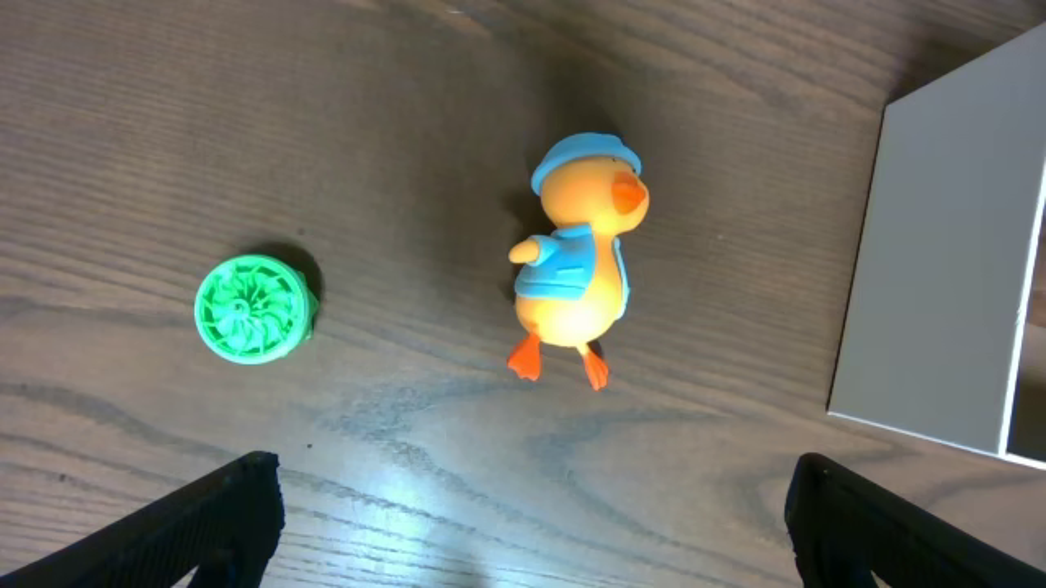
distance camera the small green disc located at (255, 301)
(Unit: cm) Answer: Approx. 25.0 cm
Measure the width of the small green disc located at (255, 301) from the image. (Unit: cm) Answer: Approx. 5.4 cm
